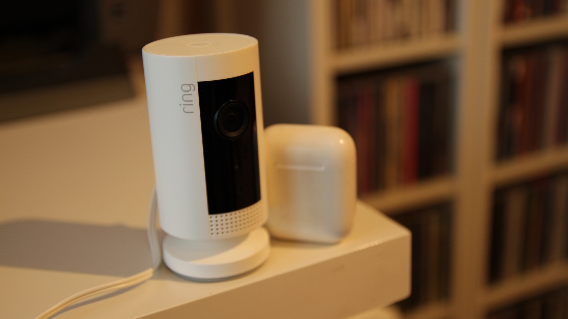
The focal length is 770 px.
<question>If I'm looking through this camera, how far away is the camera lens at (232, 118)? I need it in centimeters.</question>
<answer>30.6</answer>
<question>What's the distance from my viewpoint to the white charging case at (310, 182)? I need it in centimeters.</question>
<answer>33.0</answer>
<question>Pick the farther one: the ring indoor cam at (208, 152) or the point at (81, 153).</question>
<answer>point at (81, 153)</answer>
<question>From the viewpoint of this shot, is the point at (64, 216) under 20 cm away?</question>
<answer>nope</answer>
